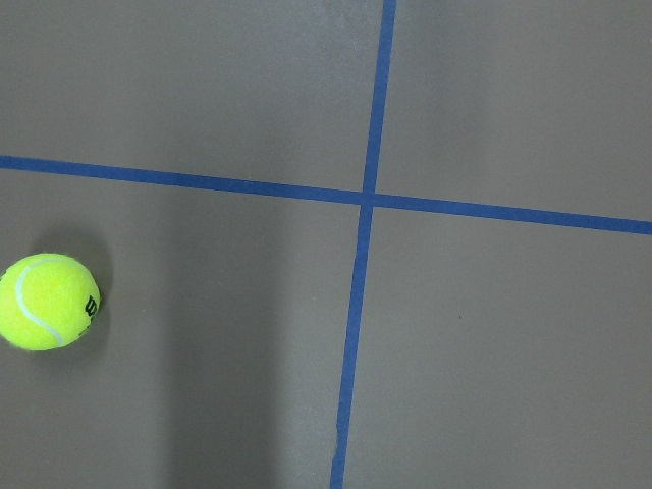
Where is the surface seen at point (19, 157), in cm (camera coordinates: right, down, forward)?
(-24.2, -6.8, 37.0)

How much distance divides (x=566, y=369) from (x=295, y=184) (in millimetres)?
257

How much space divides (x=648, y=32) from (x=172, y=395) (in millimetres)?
467

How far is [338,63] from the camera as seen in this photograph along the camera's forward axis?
1.198ft

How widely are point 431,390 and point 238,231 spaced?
19.6 centimetres

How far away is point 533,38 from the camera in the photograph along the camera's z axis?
0.36 m

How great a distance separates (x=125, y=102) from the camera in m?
0.37

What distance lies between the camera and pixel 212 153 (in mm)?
368

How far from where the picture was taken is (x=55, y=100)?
369 millimetres

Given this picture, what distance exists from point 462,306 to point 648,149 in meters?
0.19

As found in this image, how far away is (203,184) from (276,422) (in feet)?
0.64

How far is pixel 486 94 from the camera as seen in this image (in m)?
0.36

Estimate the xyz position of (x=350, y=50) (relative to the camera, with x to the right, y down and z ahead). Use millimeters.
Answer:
(19, -149, 365)

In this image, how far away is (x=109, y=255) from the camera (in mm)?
371

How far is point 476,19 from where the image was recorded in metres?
0.36

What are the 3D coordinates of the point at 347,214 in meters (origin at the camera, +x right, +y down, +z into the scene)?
(0.017, -0.022, 0.368)

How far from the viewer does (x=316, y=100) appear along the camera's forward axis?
366 mm

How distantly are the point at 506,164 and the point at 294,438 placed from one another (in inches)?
10.70
